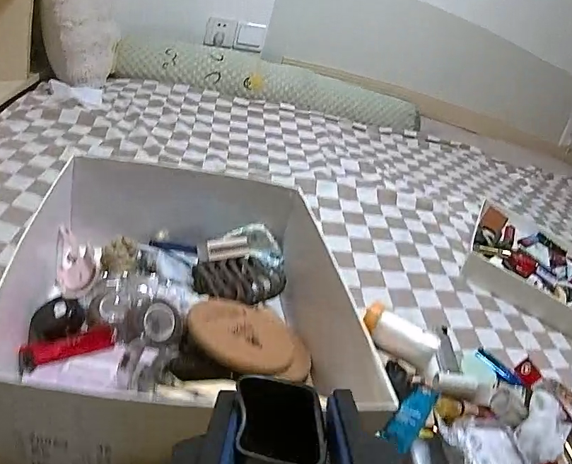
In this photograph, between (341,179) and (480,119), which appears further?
(480,119)

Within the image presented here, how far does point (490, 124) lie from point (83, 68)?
50.85 inches

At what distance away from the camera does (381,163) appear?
95.6 centimetres

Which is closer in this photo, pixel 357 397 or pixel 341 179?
pixel 357 397

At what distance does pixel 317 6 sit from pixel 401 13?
0.834ft

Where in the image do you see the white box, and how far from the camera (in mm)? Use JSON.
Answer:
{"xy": [172, 262], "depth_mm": 441}

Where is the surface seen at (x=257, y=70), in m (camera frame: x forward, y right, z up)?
(1.144, -0.076, 0.450)

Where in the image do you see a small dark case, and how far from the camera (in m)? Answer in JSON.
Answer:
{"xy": [282, 431], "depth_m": 0.115}

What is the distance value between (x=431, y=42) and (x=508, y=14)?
1.014ft

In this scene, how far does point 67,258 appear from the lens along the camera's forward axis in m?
0.367

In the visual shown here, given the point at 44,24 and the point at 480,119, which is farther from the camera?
the point at 480,119

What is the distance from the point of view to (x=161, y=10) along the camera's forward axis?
1103mm

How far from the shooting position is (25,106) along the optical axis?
75.9cm

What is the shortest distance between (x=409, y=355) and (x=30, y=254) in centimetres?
37.8

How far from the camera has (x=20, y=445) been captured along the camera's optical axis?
211 millimetres

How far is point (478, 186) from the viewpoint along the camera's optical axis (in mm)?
1017

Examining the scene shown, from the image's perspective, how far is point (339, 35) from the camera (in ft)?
3.960

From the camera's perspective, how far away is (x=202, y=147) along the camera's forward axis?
0.804m

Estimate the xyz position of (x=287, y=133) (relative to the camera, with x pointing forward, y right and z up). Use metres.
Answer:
(0.980, 0.003, 0.227)
